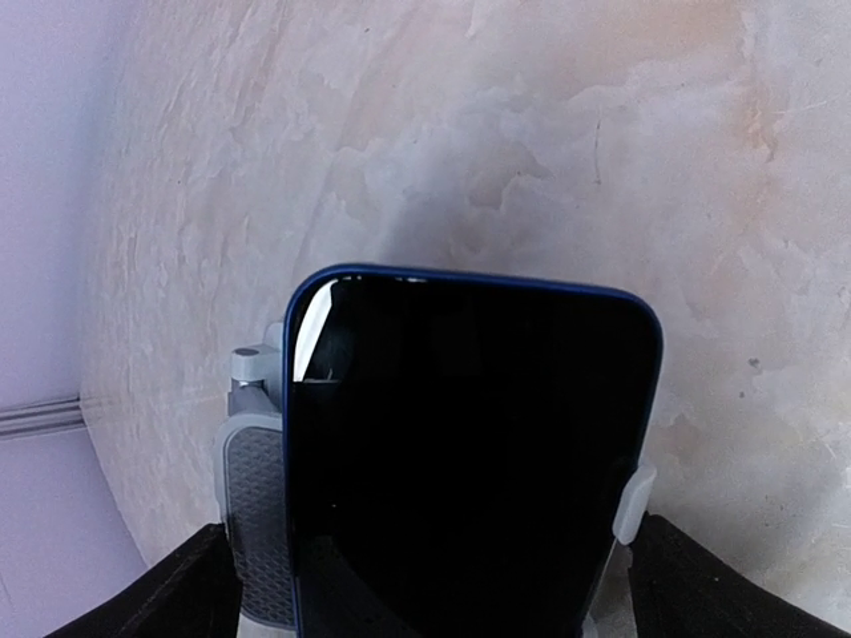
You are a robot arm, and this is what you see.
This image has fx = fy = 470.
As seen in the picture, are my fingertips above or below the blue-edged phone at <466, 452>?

Below

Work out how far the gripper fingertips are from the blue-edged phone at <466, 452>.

Approximately 1.1 in

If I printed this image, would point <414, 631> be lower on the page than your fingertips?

Yes

